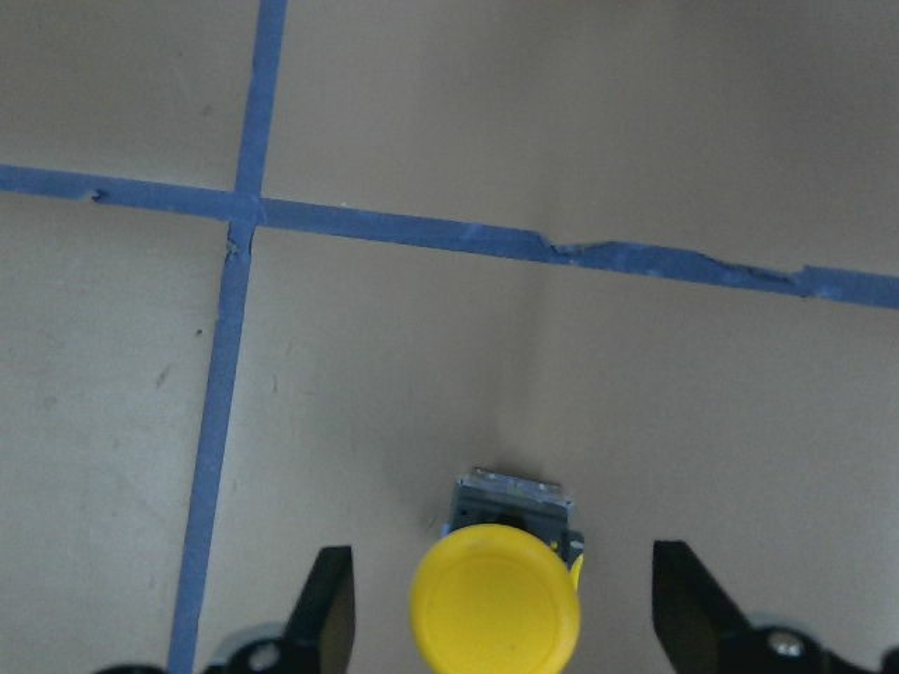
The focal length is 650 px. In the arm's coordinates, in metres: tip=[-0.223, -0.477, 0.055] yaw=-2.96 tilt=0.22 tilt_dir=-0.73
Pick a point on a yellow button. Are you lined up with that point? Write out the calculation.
Yellow button: at (495, 608)
Where the gripper would land: (500, 572)
Offset right in the image ≈ 0.000 m
Offset up in the image ≈ -0.004 m
Image right, in the arm's axes = (cos(yaw), sin(yaw)) = (cos(-2.96), sin(-2.96)) = (-0.984, -0.181)
Image up, in the arm's axes = (-sin(yaw), cos(yaw)) = (0.181, -0.984)
Move = offset right * image right + offset up * image up = 0.000 * (-0.984, -0.181) + (-0.004) * (0.181, -0.984) = (-0.001, 0.004) m
Goal = tip + move = (-0.223, -0.477) + (-0.001, 0.004) = (-0.224, -0.473) m
Length of the move = sqrt((-0.001)^2 + 0.004^2) = 0.004 m
Lined up (within 0.02 m)? 0.004 < 0.02, so yes
